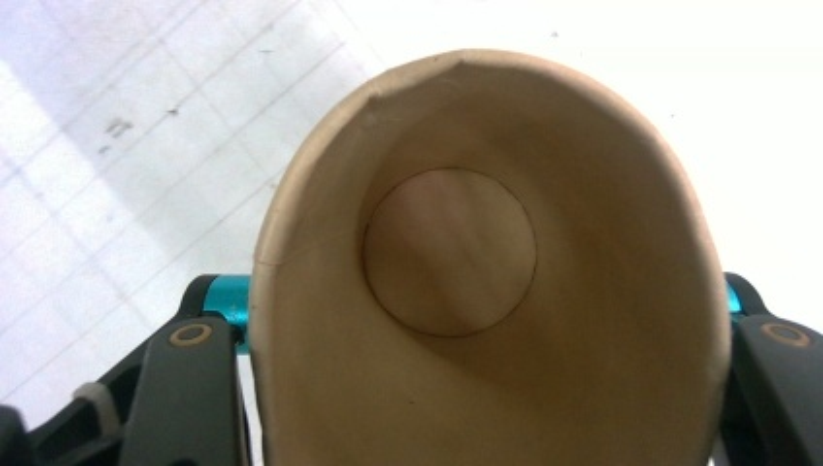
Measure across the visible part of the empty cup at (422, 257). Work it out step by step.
Real span ≈ 6.2 cm
Edge pixels: (256, 259), (716, 256)
Span in the image = sqrt((716 - 256)^2 + (259 - 256)^2) = 460 px
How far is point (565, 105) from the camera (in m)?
0.062
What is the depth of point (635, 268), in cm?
7.1
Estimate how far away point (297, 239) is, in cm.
5.9
